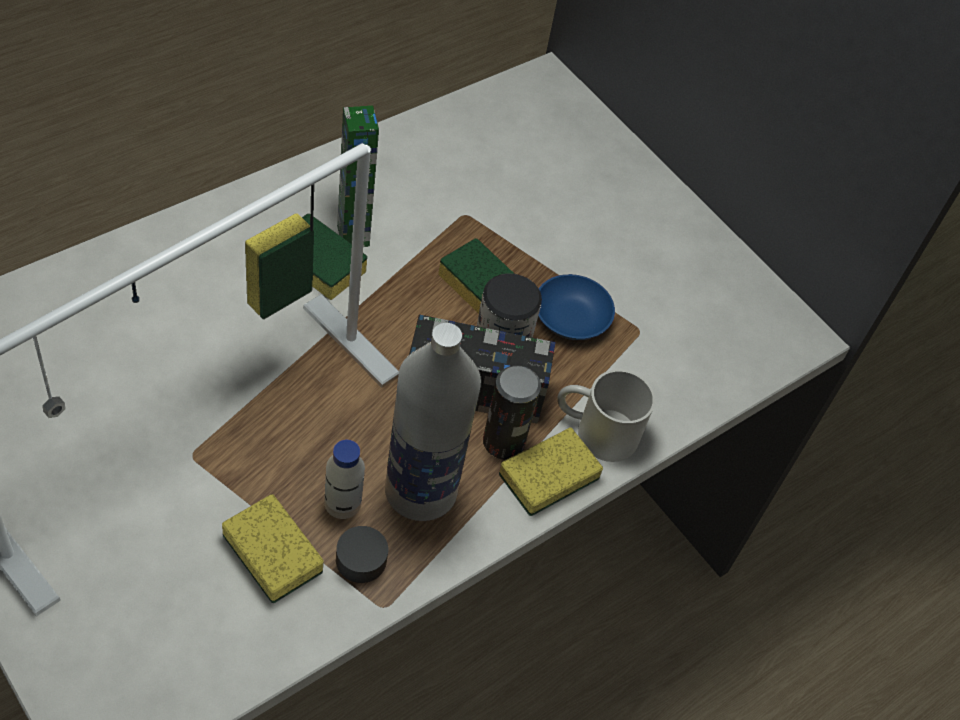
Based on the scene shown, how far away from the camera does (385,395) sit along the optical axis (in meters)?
1.641

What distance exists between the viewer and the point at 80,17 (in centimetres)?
297.3

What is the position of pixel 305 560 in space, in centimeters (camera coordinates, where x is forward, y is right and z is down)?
(146.2, -19.6, 22.5)

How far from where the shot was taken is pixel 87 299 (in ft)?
4.045

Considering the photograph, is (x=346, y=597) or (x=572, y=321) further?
(x=572, y=321)

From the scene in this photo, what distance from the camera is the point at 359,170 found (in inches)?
55.83

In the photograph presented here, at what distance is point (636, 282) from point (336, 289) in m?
0.416

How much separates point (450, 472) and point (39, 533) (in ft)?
1.546

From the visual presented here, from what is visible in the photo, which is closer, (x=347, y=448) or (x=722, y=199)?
(x=347, y=448)

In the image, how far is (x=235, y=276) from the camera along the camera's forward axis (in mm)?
1723

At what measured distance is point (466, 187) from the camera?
186.8 cm

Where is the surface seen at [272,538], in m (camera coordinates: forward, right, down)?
(1.473, -0.235, 0.202)

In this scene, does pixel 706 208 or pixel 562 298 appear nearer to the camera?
pixel 562 298

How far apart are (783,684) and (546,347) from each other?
37.32 inches

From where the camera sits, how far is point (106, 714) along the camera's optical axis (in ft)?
4.475

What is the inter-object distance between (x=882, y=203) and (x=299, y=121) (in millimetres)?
1572

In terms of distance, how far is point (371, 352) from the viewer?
1.663m
